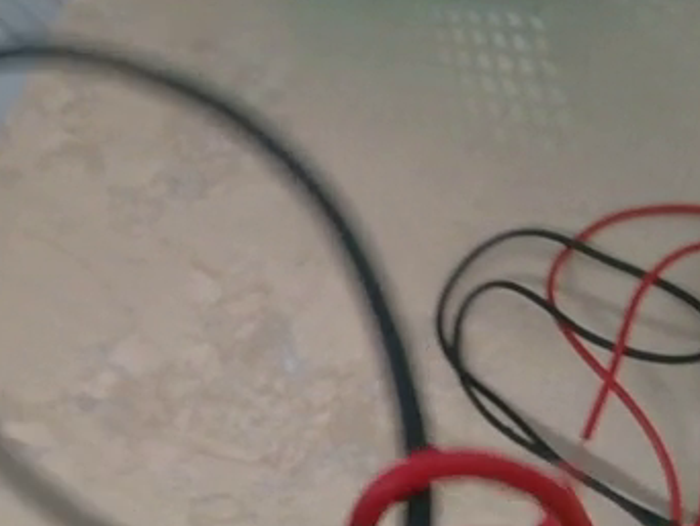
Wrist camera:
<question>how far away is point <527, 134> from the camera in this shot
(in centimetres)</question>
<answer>37.0 cm.</answer>
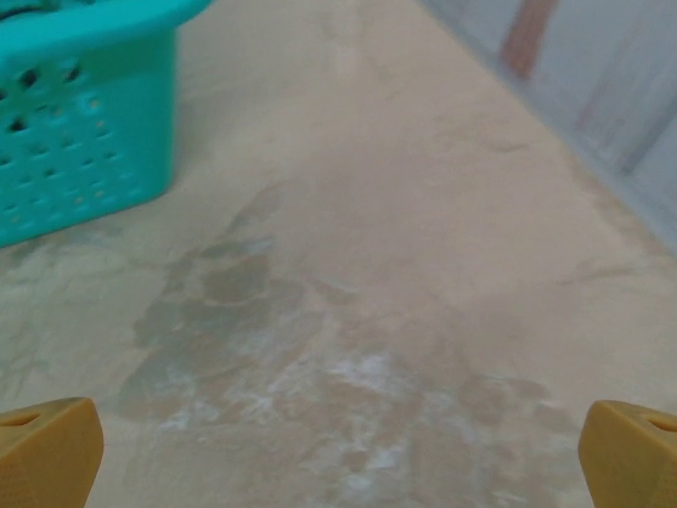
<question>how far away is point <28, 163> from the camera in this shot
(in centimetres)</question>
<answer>16.0 cm.</answer>
